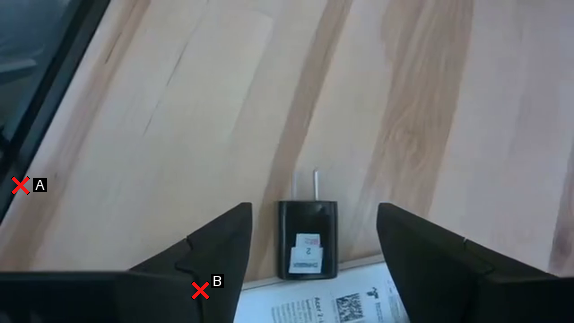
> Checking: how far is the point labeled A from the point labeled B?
Roughly 16.5 centimeters.
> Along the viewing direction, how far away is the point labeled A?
Roughly 16.0 centimeters.
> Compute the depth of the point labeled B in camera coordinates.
Roughly 6.0 centimeters.
